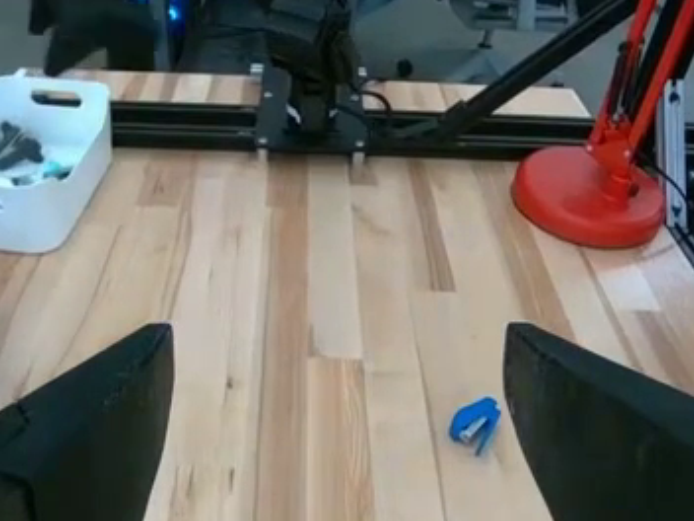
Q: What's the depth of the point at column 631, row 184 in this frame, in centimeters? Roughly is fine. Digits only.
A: 65
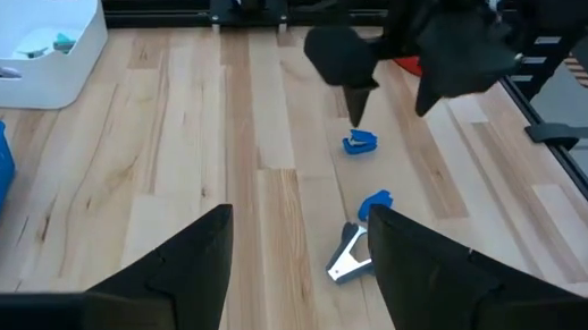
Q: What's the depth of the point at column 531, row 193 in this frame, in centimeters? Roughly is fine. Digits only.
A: 43
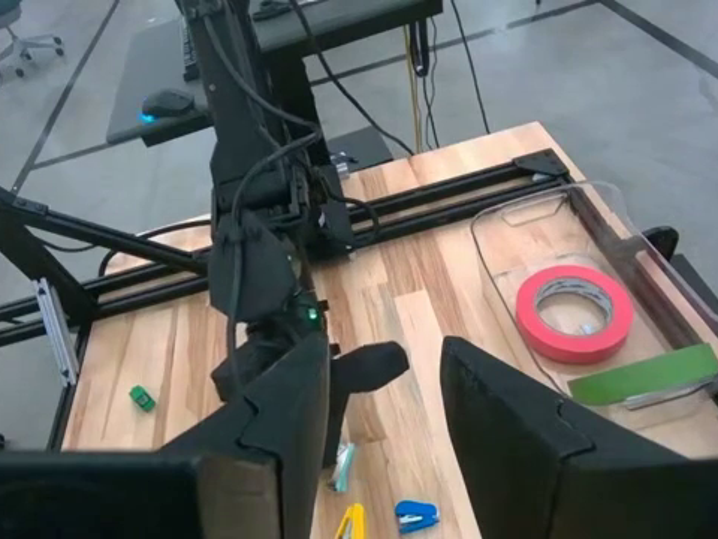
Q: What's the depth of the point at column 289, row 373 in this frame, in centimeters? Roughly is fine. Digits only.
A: 8
